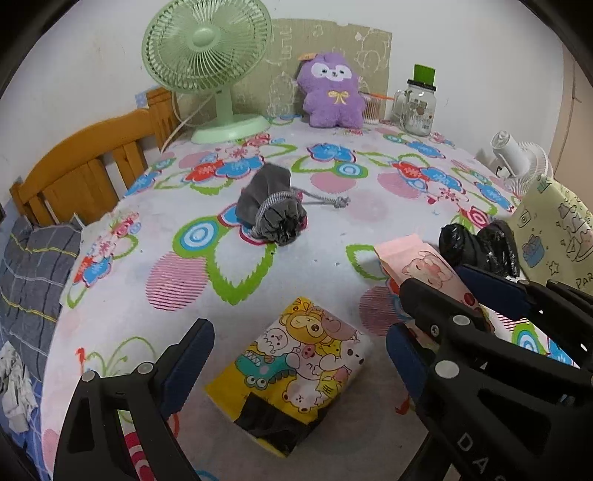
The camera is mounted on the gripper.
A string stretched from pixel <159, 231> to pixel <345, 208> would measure 190 mm.
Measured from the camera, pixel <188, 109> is 451 mm away.
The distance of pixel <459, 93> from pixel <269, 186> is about 778 mm.
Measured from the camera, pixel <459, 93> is 451 mm away.
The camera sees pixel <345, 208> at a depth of 220 mm.
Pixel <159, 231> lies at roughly 200 mm from the camera.
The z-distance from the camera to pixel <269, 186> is 167 mm.
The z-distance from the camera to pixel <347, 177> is 266 mm.
